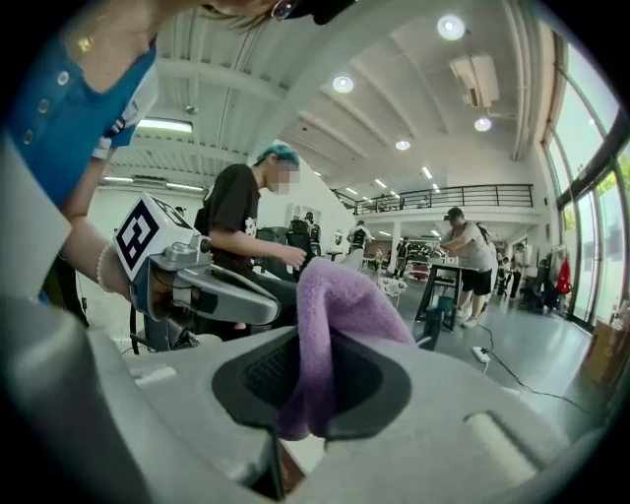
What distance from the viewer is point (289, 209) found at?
3.89 meters

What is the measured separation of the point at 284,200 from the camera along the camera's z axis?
144.59 inches

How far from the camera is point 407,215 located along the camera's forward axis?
5504mm

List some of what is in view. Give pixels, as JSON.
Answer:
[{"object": "cloth", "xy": [329, 323]}]

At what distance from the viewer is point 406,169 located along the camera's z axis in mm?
5058

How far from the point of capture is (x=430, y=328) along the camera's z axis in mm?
282

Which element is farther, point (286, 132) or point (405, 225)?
point (405, 225)

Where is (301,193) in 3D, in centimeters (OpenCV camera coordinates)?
(-44.7, -167.0, 403.0)

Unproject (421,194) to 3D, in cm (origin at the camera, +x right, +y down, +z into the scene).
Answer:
(435.1, -242.3, 523.5)

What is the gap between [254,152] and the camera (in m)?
2.41

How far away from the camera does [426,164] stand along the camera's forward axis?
450.3 cm

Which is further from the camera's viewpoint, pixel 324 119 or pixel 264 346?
pixel 324 119

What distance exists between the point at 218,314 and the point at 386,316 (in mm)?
151

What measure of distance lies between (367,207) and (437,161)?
357.6 centimetres

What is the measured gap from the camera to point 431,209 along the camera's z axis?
4.85 m

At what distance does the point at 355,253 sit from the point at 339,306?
4.215 ft

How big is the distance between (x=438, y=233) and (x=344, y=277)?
7.33 meters

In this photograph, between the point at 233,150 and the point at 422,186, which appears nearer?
the point at 233,150
